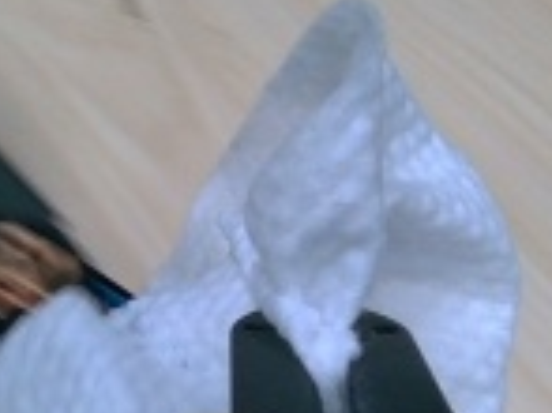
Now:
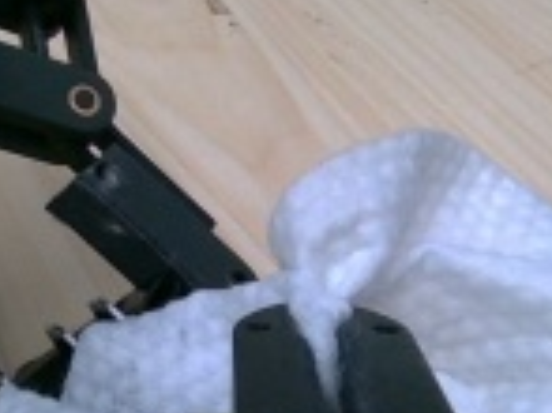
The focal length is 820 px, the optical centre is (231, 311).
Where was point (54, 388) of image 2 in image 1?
moved
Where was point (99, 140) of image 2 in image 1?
moved
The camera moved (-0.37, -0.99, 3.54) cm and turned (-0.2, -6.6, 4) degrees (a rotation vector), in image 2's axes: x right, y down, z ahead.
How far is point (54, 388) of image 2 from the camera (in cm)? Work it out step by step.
Match in image 1: it moved, so can't triangulate
Depth ≈ 10.5 cm
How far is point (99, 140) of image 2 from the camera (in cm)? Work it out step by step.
Match in image 1: it moved, so can't triangulate
Depth ≈ 12.9 cm
